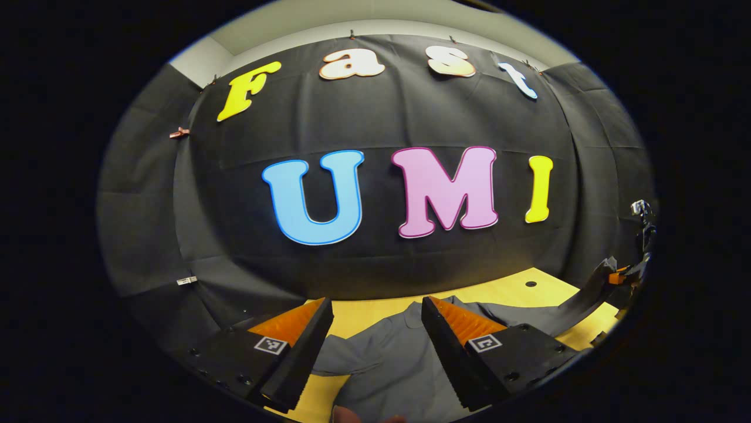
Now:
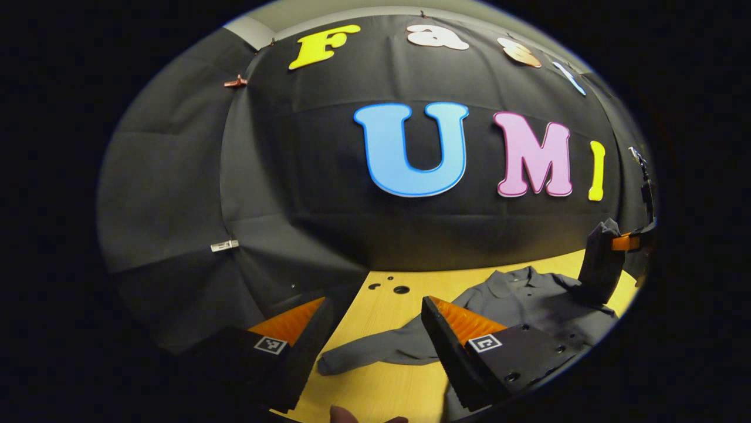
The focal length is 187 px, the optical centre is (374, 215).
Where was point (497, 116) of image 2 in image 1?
[396, 156]
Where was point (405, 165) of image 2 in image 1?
[306, 218]
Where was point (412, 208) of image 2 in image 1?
[321, 252]
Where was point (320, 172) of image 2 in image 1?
[245, 223]
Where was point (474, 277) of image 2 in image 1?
[397, 306]
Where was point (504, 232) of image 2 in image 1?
[418, 268]
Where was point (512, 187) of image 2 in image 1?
[415, 228]
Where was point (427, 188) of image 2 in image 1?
[328, 237]
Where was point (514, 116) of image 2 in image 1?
[419, 150]
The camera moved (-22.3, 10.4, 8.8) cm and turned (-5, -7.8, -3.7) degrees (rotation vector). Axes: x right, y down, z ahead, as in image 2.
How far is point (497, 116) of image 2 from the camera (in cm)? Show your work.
Match in image 1: (396, 156)
Lens distortion: too large to triangulate
Depth ≈ 41.4 cm
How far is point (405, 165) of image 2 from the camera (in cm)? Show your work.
Match in image 1: (306, 218)
Lens distortion: too large to triangulate
Depth ≈ 50.5 cm
